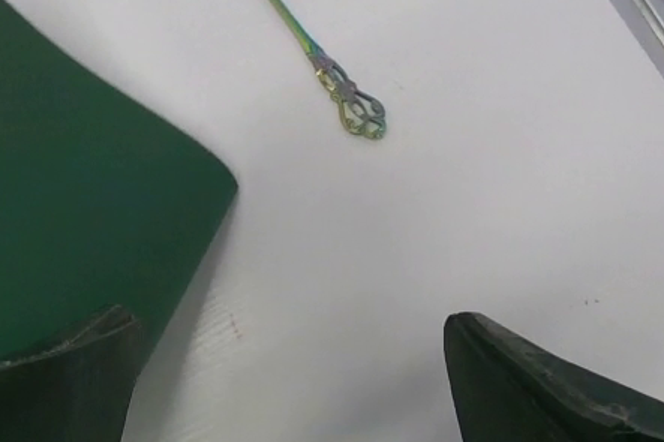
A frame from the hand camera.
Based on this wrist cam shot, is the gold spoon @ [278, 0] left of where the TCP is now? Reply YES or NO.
YES
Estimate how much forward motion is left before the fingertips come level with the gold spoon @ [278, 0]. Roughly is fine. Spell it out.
twenty-six centimetres
